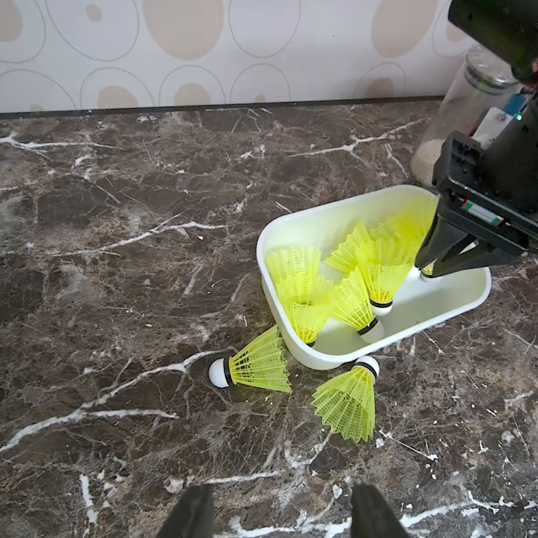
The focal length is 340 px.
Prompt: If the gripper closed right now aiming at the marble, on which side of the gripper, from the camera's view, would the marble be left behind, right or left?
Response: left

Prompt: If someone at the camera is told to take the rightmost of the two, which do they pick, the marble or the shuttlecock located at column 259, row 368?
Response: the shuttlecock

